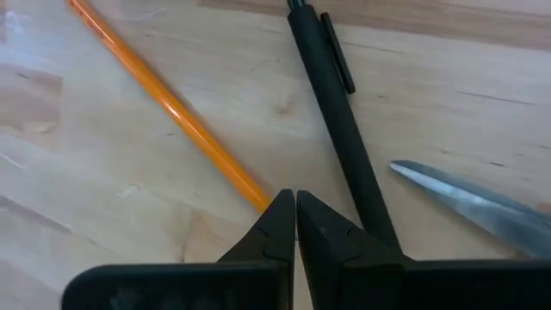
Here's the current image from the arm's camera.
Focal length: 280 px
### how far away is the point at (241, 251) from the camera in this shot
Approximately 0.061 m.

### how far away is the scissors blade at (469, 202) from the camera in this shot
Approximately 0.091 m.

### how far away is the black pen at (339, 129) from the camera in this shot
Approximately 0.098 m.

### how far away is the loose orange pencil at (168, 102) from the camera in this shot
Approximately 0.125 m.

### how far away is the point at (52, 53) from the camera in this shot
Approximately 0.150 m.

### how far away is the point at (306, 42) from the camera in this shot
Approximately 0.099 m.

